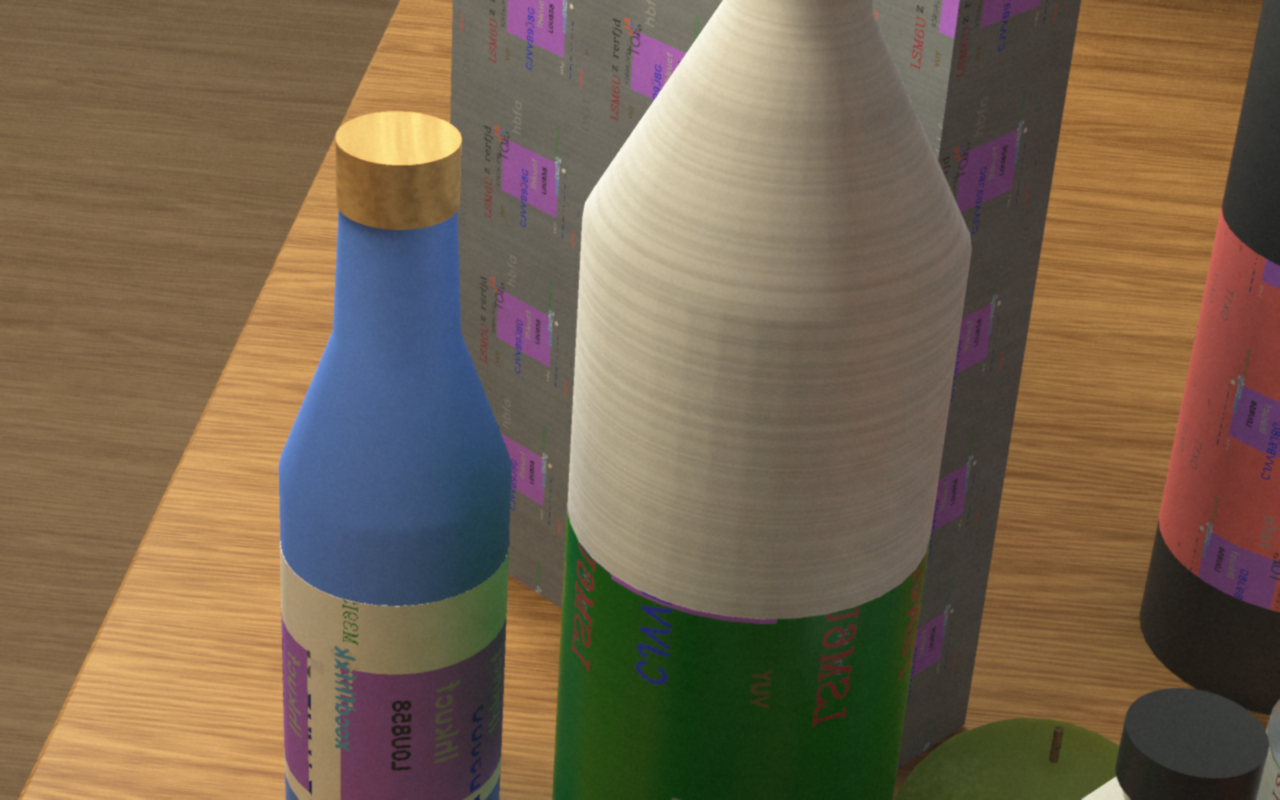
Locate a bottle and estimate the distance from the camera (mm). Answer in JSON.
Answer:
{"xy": [395, 500], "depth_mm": 606}

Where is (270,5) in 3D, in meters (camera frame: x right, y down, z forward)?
(-0.484, -0.517, 3.209)

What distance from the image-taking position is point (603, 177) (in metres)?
0.553

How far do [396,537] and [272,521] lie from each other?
0.828 ft

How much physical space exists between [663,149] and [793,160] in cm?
3.1

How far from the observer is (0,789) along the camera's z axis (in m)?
1.859

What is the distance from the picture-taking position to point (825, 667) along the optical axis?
22.34 inches

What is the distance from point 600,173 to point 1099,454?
282 mm

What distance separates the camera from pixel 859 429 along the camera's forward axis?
53.5 cm

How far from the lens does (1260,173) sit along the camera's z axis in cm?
72.1

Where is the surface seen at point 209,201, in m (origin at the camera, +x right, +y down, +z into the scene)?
(-0.477, -0.220, 2.717)

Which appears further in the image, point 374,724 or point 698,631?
point 374,724

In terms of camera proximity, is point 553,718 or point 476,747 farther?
point 553,718

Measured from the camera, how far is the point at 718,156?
51.8 centimetres

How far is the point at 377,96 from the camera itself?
3.811 ft

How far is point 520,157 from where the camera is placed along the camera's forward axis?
753mm
